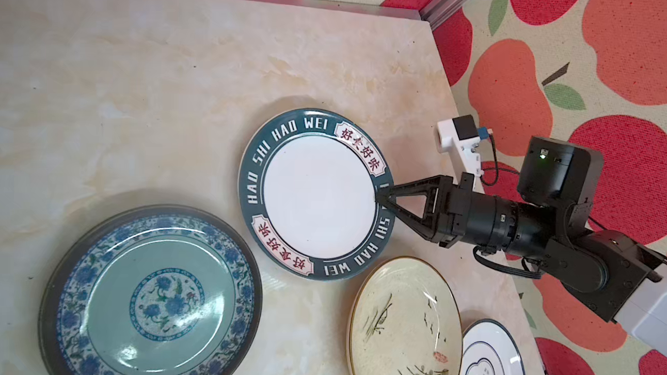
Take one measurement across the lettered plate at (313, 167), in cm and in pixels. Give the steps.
Actual span ≈ 18.0 cm
Opposite edges: (313, 109), (318, 279)
Span in the image = √((318 − 313)² + (279 − 109)²) = 170 px
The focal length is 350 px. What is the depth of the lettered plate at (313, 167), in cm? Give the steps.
Depth = focal length × actual span ÷ span in the image = 350 × 18.0 ÷ 170 = 37.1 cm
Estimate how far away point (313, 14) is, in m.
0.45
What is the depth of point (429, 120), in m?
0.56
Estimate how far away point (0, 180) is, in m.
0.24
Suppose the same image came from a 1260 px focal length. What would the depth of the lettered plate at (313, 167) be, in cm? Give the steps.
Depth = focal length × actual span ÷ span in the image = 1260 × 18.0 ÷ 170 = 133.4 cm
